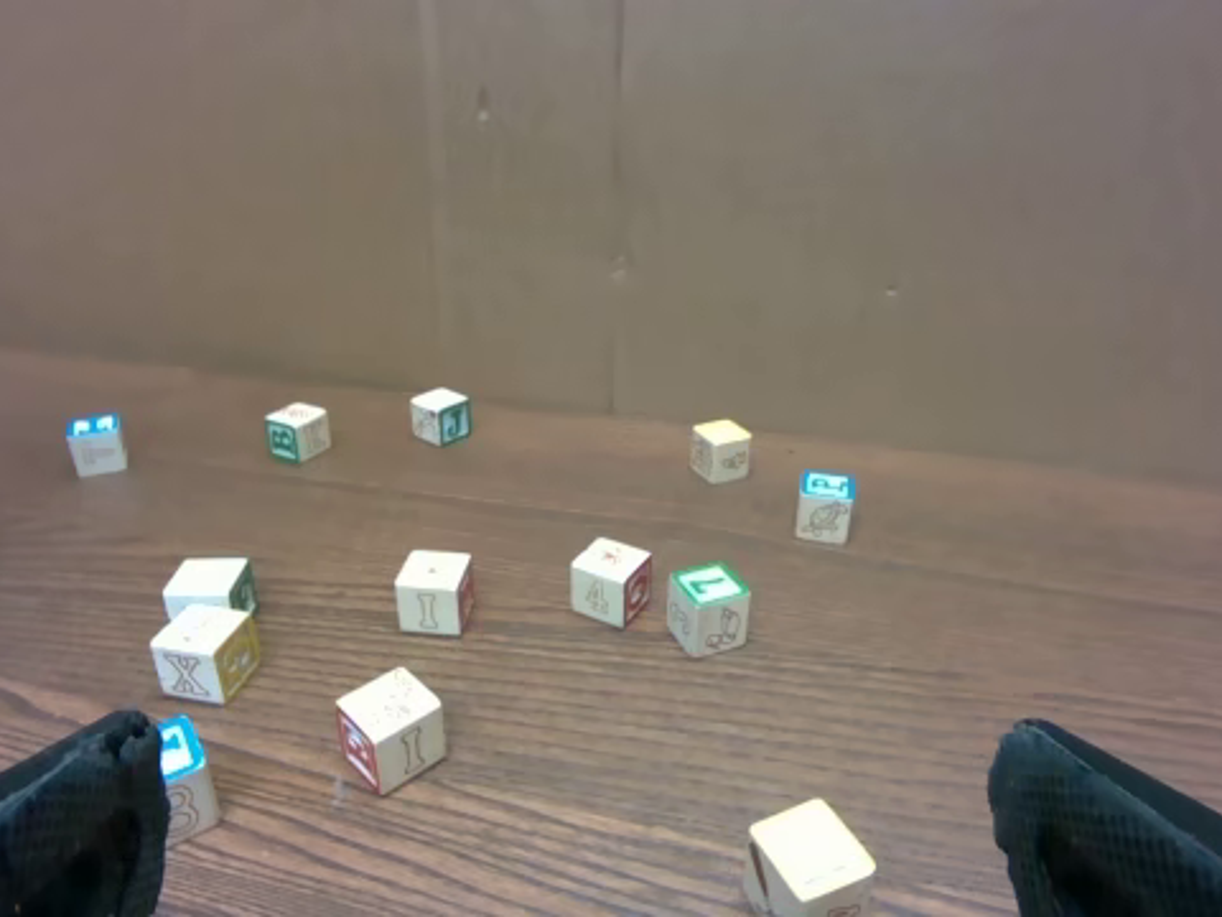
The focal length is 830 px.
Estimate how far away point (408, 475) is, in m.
0.559
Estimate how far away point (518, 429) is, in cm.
62.6
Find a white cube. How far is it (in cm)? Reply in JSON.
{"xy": [393, 734], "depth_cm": 30.7}
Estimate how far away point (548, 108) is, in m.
0.559
